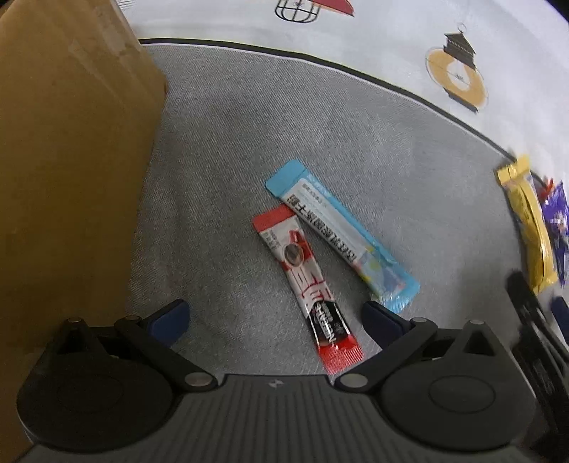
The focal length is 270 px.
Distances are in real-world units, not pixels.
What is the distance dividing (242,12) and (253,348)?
0.736 ft

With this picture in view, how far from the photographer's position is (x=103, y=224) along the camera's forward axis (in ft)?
0.353

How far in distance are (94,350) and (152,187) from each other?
10.4 cm

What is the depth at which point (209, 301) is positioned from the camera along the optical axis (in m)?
0.141

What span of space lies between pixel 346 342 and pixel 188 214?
0.115 meters

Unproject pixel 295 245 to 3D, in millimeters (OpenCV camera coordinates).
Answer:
(10, 4, 140)

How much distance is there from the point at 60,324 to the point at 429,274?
0.640 feet

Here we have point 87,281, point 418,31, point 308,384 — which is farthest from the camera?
point 418,31

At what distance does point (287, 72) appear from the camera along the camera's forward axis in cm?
14.2

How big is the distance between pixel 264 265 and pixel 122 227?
0.267 feet

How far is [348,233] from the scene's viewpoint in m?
0.142

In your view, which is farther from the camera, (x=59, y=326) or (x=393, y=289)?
(x=393, y=289)

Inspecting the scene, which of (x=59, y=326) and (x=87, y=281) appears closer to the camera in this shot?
(x=59, y=326)

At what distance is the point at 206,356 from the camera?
14.1 cm

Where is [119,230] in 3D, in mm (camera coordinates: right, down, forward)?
(-85, -4, 124)

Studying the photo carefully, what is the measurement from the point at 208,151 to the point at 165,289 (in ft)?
0.272

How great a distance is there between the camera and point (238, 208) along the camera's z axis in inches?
5.60

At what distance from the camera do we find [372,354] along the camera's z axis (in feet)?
0.467

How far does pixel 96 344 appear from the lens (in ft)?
0.221

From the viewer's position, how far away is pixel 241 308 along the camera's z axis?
0.464ft

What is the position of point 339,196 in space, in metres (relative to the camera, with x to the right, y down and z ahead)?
(0.034, -0.023, 0.142)

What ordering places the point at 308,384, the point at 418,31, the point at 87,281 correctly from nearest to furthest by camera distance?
the point at 308,384
the point at 87,281
the point at 418,31

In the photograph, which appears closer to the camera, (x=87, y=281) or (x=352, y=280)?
(x=87, y=281)
